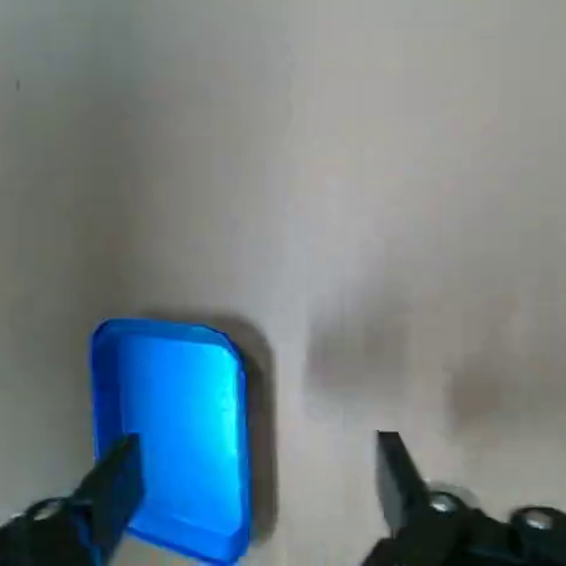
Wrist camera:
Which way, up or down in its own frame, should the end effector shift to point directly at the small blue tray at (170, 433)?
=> Down.
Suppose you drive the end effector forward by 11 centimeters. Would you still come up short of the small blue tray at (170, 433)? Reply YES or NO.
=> NO.
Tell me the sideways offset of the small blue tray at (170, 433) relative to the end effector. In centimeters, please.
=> Left by 4.7 centimeters.
